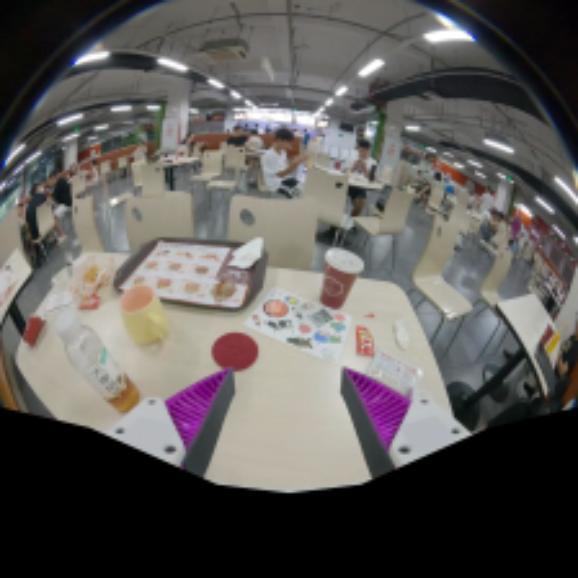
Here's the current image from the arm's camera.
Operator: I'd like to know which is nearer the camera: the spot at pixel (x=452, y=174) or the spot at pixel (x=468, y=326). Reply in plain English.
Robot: Looks like the spot at pixel (x=468, y=326).
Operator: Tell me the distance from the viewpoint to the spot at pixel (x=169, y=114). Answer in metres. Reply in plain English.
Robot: Approximately 4.63m.
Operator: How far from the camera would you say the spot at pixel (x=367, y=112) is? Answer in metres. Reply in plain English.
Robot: I'd say 5.45m.
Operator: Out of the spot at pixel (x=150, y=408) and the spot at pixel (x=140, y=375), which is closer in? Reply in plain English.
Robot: Pretty sure it's the spot at pixel (x=150, y=408).
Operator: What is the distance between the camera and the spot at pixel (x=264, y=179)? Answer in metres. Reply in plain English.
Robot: Its depth is about 2.39m.
